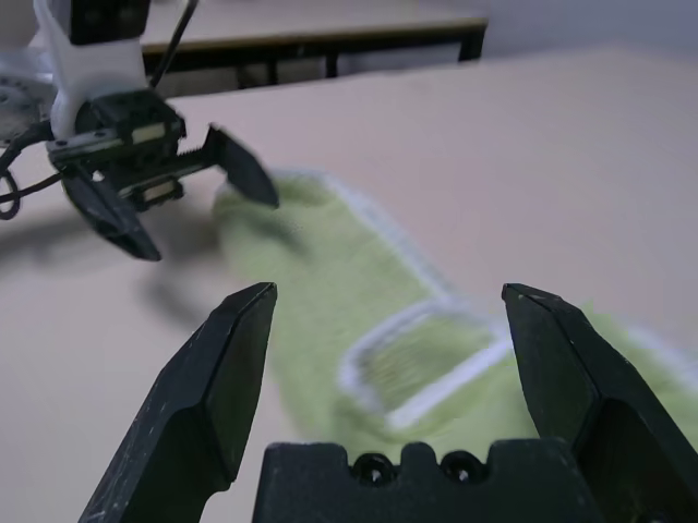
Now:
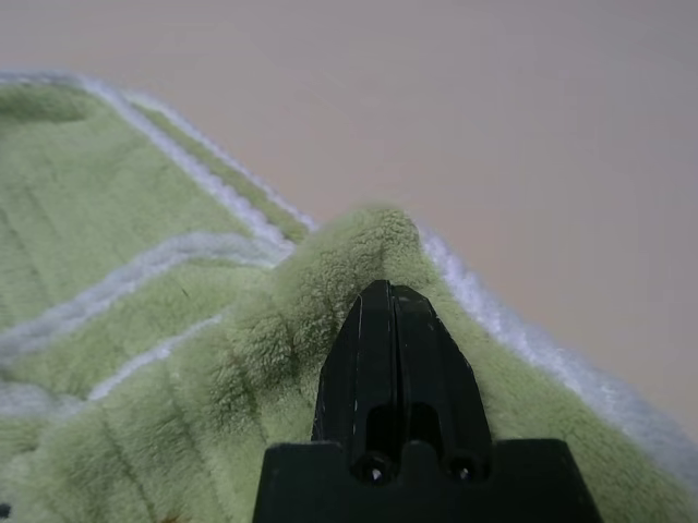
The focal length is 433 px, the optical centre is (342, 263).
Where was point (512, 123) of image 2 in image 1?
[624, 272]
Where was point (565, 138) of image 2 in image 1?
[667, 294]
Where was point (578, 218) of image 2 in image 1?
[671, 357]
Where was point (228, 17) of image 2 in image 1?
[400, 136]
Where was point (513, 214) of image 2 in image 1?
[620, 341]
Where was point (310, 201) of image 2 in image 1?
[471, 296]
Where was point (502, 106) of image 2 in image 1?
[617, 257]
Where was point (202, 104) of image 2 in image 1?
[387, 204]
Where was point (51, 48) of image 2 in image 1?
[272, 134]
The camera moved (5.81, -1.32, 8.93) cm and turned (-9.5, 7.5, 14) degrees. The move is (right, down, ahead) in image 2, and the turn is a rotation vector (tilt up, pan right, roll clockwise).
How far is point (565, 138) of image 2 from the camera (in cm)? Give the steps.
Match in image 1: (667, 294)
Lens distortion: small
With the camera's turn undone = (667, 294) rotated by (9.5, -7.5, -14) degrees = (580, 155)
Shift in y = 155 - 138 = 17 px
Pixels from centre = 155 - 263 = -108 px
Depth = (focal length * move down - pixels from centre * move ahead) / shift = (433 * (-1.32) - (-108) * 8.93) / 17 = (-571.56 - (-964.44)) / 17 = 392.88 / 17 = 23.1 cm
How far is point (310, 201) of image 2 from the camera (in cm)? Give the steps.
Match in image 1: (471, 296)
Lens distortion: small
With the camera's turn undone = (471, 296) rotated by (9.5, -7.5, -14) degrees = (408, 200)
Shift in x = 408 - 310 = 98 px
Pixels from centre = 408 - 342 = 66 px
Depth = (focal length * move right - pixels from centre * move ahead) / shift = (433 * 5.81 - 66 * 8.93) / 98 = (2515.73 - 589.38) / 98 = 1926.35 / 98 = 19.7 cm
